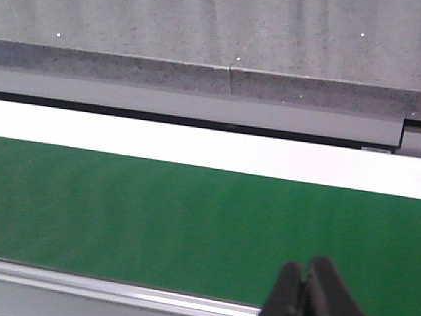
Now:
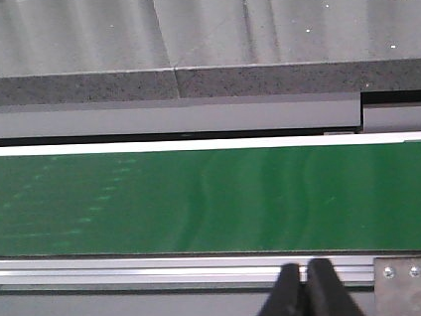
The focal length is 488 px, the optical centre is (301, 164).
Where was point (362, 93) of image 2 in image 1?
[407, 120]
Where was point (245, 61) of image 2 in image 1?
[299, 69]
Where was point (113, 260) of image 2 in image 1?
[168, 295]
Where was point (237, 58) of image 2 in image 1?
[291, 63]
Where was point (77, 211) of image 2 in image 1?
[137, 230]
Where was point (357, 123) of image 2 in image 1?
[396, 144]
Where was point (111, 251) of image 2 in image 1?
[167, 286]
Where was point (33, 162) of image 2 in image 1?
[95, 160]
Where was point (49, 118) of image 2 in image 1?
[104, 90]
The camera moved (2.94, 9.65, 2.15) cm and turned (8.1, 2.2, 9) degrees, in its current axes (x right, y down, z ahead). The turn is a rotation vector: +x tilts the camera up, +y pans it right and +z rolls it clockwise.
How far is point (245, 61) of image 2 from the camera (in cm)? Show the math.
Same point in image 1: (299, 69)
Lens distortion: small
Without the rotation = (299, 69) rotated by (-8.1, -2.2, -9) degrees = (271, 142)
Parallax in y = 142 − 61 = 81 px
Pixels from centre = 142 − 164 = -22 px
Depth = (focal length × move down − pixels from centre × move ahead) / parallax = (488 × 9.65 − (-22) × 2.15) / 81 = (4709.2 − (-47.3)) / 81 = 4756.5 / 81 = 58.7 cm
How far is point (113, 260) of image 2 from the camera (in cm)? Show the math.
Same point in image 1: (168, 295)
Lens distortion: small
Without the rotation = (168, 295) rotated by (-8.1, -2.2, -9) degrees = (169, 397)
Parallax in y = 397 − 260 = 137 px
Pixels from centre = 397 − 164 = 233 px
Depth = (focal length × move down − pixels from centre × move ahead) / parallax = (488 × 9.65 − 233 × 2.15) / 137 = (4709.2 − 500.95) / 137 = 4208.25 / 137 = 30.7 cm
